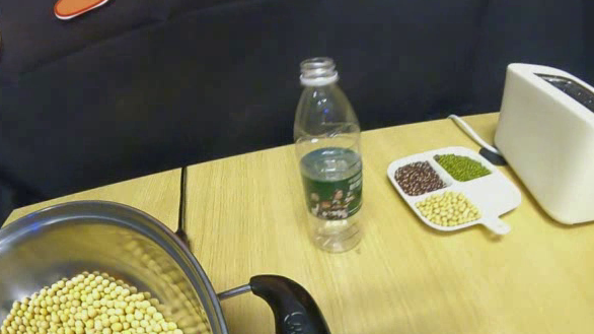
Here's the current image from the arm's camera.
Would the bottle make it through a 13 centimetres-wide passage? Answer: Yes.
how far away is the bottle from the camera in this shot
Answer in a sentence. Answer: I'd say 25.1 centimetres.
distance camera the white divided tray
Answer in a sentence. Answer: The white divided tray sits about 33.5 centimetres away.
